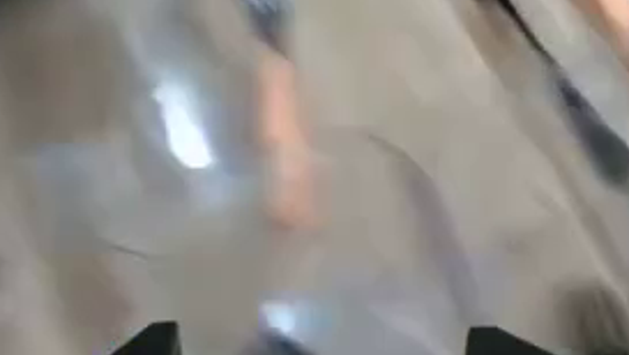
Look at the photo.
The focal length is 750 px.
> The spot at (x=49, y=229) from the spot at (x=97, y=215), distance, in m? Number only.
0.030
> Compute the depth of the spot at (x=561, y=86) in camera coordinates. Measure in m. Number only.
0.395
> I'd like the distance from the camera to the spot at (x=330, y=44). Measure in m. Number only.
0.444
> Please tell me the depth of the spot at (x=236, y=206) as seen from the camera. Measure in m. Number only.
0.398
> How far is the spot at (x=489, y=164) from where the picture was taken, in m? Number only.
0.380
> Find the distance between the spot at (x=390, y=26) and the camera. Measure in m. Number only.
0.442
